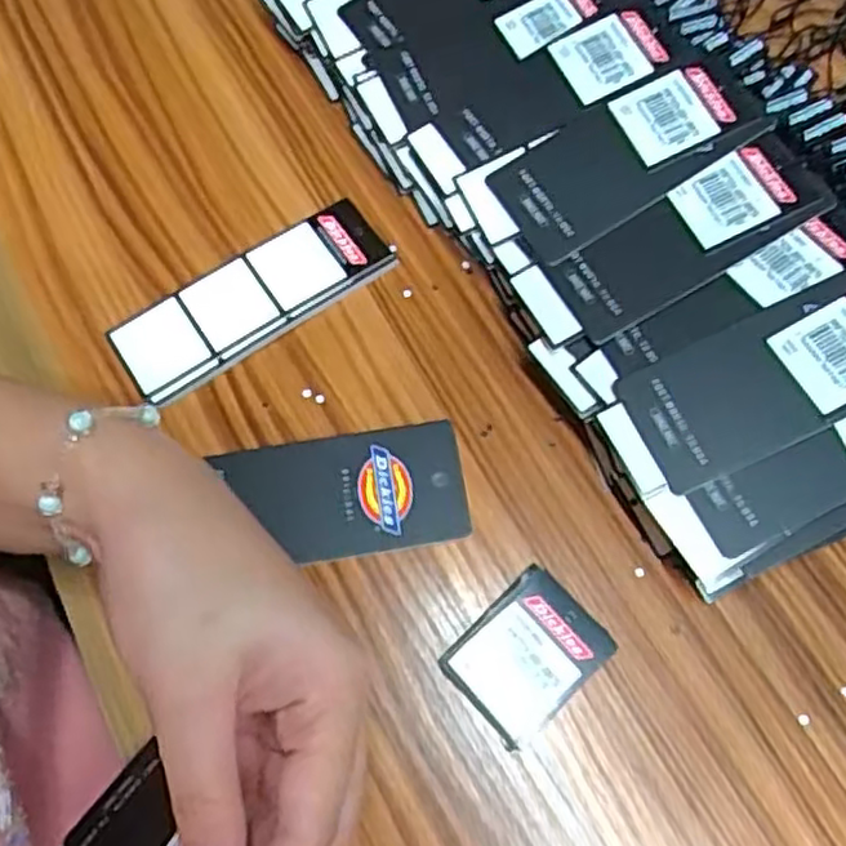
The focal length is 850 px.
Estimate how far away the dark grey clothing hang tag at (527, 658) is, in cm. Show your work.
Opposite edges: (578, 602), (474, 706)
True span ≈ 5.2 cm
Apparent span = √((578 - 474)² + (706 - 602)²) = 147 px
Depth = focal length · true span / apparent span = 850 · 5.2 / 147 = 30.1 cm
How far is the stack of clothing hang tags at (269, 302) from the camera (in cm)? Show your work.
Opposite edges: (127, 373), (373, 229)
True span ≈ 12.2 cm
Apparent span = √((373 - 127)² + (373 - 229)²) = 285 px
Depth = focal length · true span / apparent span = 850 · 12.2 / 285 = 36.4 cm
